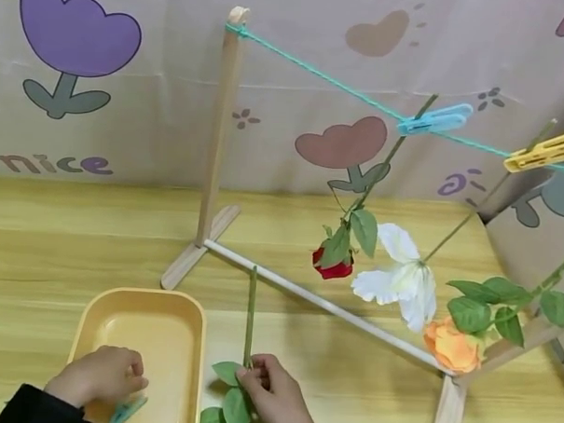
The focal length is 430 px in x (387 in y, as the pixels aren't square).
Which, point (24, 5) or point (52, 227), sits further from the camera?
point (52, 227)

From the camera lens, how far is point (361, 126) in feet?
2.259

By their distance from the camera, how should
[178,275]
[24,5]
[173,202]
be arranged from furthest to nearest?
1. [173,202]
2. [178,275]
3. [24,5]

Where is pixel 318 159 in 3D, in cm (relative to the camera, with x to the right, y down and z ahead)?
(6.1, -10.1, 74.4)

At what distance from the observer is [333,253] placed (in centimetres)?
51.3

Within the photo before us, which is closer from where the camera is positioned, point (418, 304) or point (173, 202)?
point (418, 304)

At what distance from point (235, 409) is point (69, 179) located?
54.4 centimetres

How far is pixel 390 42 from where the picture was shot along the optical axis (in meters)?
0.558

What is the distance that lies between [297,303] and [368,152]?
0.987 ft

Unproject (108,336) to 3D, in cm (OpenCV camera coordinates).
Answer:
(-24.0, 19.2, 58.2)

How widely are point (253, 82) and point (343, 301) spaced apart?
1.268 feet

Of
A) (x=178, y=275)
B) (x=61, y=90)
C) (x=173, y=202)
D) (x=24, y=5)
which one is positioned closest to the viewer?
(x=24, y=5)

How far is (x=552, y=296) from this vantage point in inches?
17.97

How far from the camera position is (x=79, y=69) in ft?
1.706

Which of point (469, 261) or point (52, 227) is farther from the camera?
point (469, 261)

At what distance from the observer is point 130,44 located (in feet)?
1.650

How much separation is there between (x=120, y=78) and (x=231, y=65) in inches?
8.70

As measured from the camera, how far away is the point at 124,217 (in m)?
0.744

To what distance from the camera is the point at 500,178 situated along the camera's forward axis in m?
0.832

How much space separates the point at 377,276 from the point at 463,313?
10.6 centimetres

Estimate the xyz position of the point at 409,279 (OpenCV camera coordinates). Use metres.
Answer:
(0.136, 0.080, 0.501)

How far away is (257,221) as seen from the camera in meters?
0.842

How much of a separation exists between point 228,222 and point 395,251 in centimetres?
32.9
